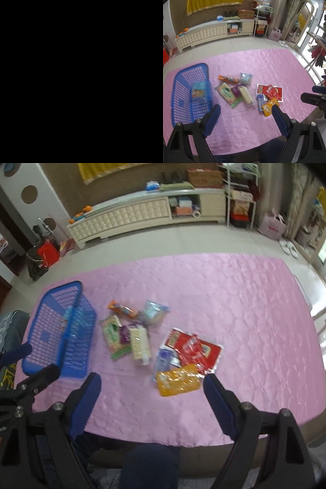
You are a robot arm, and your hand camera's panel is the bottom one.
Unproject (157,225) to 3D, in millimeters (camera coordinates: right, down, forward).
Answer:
(-43, -1077, 1382)

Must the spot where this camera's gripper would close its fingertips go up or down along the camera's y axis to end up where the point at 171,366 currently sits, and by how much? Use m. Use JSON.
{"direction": "down", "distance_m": 0.050}

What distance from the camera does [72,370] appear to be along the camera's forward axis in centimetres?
31.3

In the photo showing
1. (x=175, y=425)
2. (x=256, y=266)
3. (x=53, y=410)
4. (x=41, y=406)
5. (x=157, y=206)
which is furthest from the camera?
(x=157, y=206)

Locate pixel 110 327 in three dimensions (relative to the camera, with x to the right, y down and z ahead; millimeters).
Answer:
(-144, 4, 405)

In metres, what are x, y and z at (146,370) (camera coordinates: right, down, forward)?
(-0.039, 0.105, 0.352)

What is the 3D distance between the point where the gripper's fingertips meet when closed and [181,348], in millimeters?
227

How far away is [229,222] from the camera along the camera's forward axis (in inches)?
51.37

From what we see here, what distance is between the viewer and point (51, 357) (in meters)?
0.382

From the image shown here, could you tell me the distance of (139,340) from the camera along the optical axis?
1.178 feet

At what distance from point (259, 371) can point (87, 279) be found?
659mm

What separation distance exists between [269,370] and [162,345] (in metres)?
0.281

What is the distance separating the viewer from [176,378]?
1.031 feet

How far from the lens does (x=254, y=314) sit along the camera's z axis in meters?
0.370

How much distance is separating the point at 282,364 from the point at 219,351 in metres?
0.187

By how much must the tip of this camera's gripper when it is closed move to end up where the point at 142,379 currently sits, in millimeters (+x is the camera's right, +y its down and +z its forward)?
(-39, 83, 215)

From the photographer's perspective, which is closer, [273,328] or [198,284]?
[273,328]

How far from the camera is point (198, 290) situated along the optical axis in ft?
1.416

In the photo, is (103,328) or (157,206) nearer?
(103,328)

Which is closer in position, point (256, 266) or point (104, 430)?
point (104, 430)

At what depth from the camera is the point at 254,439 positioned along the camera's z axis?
0.046m

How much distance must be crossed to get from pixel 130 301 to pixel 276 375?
1.498 ft

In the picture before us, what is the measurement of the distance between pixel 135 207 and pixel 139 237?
338 mm

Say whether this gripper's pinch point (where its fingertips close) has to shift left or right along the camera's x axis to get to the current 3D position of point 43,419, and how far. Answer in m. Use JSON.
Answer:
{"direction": "left", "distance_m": 0.053}

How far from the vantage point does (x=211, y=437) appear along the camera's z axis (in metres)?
0.258

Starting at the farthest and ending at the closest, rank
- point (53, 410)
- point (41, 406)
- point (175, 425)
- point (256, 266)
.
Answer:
1. point (256, 266)
2. point (41, 406)
3. point (175, 425)
4. point (53, 410)

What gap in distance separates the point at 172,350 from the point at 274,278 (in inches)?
17.25
